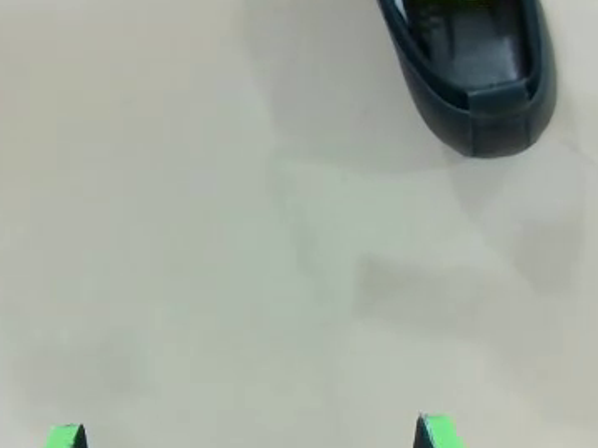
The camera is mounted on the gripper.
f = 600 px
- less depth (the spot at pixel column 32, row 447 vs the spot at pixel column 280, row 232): the spot at pixel column 280, row 232
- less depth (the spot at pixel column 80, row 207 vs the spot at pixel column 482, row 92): the spot at pixel column 482, row 92
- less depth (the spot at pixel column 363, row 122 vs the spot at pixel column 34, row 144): the spot at pixel column 363, row 122
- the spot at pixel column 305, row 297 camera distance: 35.6 centimetres
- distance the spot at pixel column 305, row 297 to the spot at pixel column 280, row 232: 4.1 centimetres
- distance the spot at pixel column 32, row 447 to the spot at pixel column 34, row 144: 23.7 centimetres
